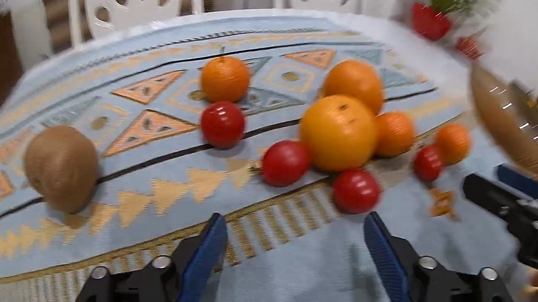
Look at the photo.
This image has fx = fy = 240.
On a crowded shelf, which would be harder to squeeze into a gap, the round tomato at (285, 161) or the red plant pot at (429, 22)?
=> The red plant pot
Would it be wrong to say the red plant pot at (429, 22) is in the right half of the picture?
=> No
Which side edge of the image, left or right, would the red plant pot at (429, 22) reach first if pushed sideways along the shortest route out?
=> Right
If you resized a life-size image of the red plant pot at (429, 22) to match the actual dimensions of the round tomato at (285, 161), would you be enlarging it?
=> No
